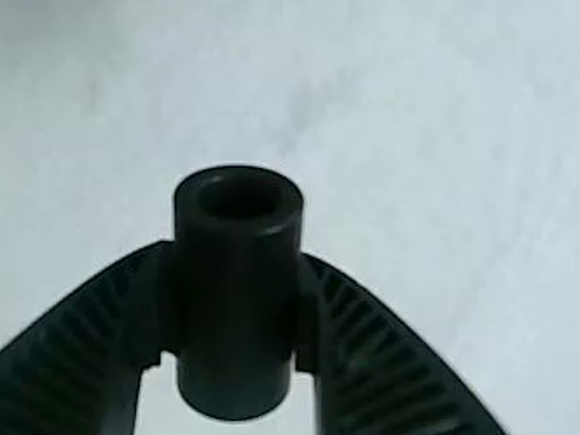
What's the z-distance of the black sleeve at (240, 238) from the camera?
4.7 inches

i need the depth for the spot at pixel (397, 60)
8.9 inches

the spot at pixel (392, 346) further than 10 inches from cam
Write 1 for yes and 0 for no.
0

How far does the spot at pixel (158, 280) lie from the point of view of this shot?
5.0 inches

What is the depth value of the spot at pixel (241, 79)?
8.5 inches

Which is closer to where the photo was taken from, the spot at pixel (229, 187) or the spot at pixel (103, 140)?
the spot at pixel (229, 187)

